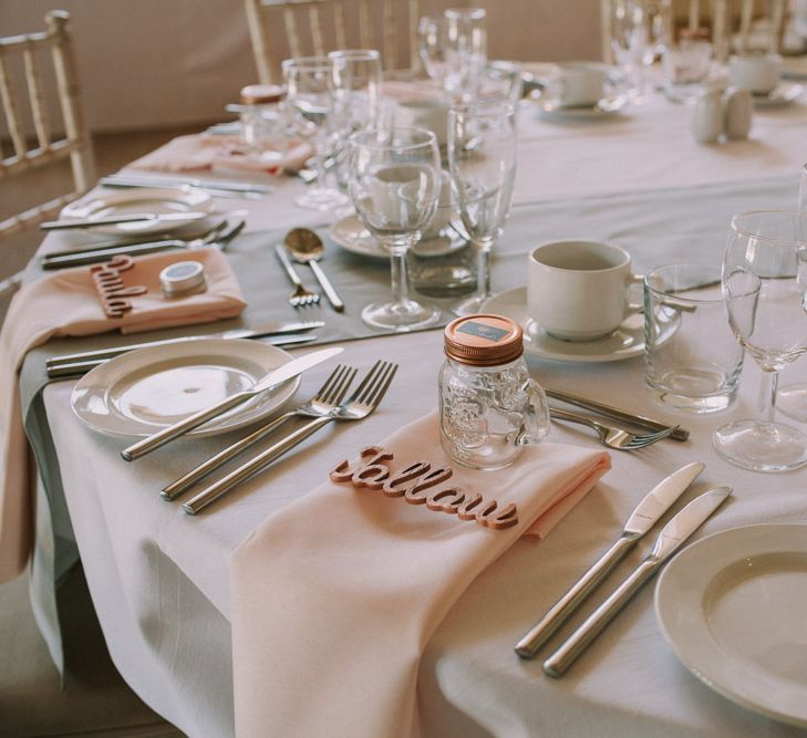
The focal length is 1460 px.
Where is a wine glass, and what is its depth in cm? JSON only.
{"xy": [482, 178], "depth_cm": 115.5}
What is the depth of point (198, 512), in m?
0.928
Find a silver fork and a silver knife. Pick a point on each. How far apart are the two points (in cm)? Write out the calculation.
Silver fork: at (278, 449), depth ≈ 97.6 cm
Silver knife: at (183, 339), depth ≈ 113.4 cm
Gap across the image ≈ 11.6 cm
Depth gap = 113.4 - 97.6 = 15.8 cm
Distance = √(gap across the image² + depth gap²) = √(11.6² + 15.8²) = 19.6 cm
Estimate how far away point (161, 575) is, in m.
1.001
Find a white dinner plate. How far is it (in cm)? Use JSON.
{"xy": [179, 387], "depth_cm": 106.3}
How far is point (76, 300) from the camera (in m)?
1.203
